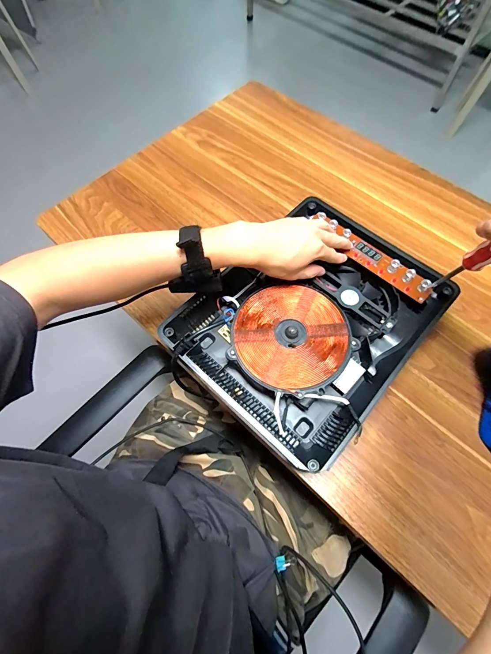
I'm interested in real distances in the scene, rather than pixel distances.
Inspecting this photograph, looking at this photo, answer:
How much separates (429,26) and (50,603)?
8.837 feet

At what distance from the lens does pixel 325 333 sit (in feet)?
1.422

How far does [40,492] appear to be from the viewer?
0.289m

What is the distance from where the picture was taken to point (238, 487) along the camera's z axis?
51.5 centimetres

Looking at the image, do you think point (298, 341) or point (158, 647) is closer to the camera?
point (158, 647)

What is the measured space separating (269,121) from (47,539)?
79.8 centimetres

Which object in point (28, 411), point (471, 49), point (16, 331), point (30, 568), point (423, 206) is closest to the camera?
point (30, 568)

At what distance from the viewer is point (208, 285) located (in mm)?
438

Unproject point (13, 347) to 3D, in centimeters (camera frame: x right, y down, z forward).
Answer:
(-21.8, 2.0, 30.3)

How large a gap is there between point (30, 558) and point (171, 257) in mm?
281

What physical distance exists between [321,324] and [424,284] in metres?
0.161

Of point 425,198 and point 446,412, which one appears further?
point 425,198

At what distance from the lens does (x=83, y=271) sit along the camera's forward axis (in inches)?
13.07

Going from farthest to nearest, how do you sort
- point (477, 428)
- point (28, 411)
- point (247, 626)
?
point (28, 411) → point (477, 428) → point (247, 626)

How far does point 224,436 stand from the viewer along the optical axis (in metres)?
0.592

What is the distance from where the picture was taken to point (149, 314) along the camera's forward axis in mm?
515

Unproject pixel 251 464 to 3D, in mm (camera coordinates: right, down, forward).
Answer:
(10, 253, 597)

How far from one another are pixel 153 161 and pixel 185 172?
0.239ft

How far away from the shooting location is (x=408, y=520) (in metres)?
0.387

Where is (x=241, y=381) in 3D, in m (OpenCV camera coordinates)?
(-0.005, 0.074, 0.441)

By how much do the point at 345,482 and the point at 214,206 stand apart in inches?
19.74

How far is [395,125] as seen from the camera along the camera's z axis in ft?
6.892

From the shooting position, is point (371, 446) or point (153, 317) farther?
point (153, 317)
